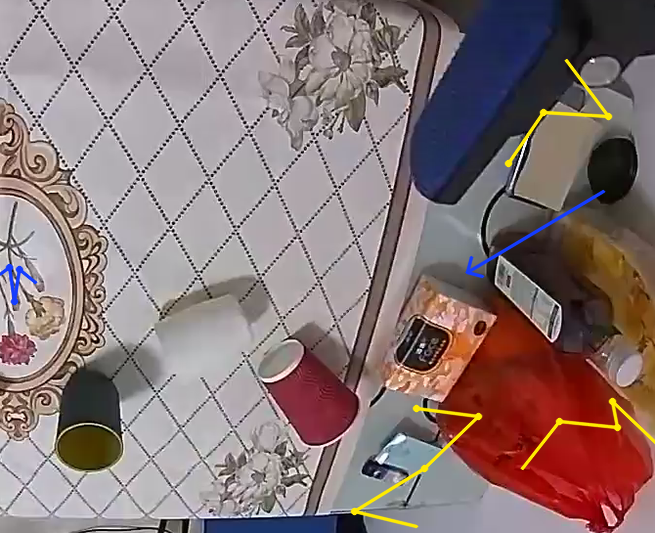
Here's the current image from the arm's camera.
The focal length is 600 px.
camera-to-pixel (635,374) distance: 54.0 centimetres
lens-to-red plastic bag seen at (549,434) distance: 66.1 centimetres
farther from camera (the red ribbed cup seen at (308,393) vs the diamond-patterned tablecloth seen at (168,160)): the red ribbed cup
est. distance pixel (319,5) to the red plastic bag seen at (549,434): 52.2 centimetres
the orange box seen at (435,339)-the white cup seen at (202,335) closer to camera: the white cup
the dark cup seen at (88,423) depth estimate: 54.1 centimetres
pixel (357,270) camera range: 68.0 centimetres
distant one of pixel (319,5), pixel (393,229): pixel (393,229)
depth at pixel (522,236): 71.9 centimetres
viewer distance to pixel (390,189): 64.6 centimetres
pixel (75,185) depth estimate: 53.7 centimetres
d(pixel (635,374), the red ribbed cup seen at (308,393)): 35.6 centimetres
